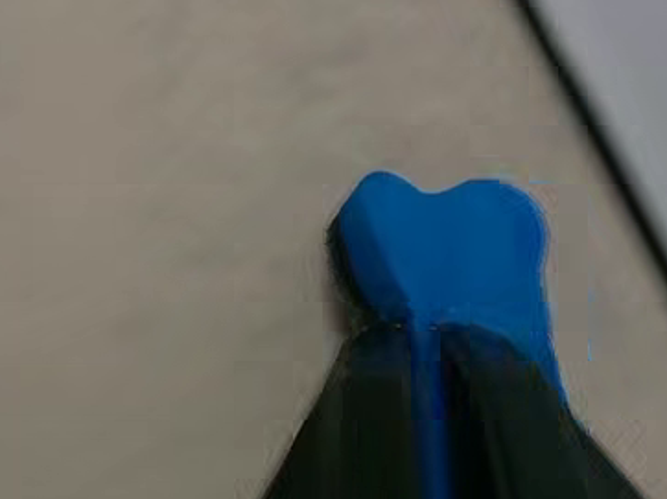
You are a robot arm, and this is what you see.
Which one is closer to the lens, the surface at (349, 61) or the eraser at (446, 275), in this image?
Answer: the eraser at (446, 275)
From the camera, how far is the surface at (503, 306) in cm?
Answer: ~11.3 cm
Need depth of the surface at (592, 188) from the camera. (in cm)
Answer: ~16.7 cm
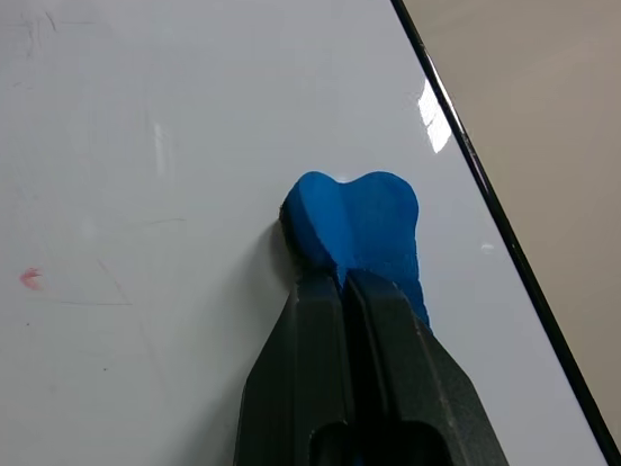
From the camera, how far is the surface at (408, 268) in cm?
Answer: ~10.9 cm
Need depth of the surface at (278, 334) from the camera. (in cm)
Answer: ~7.0 cm
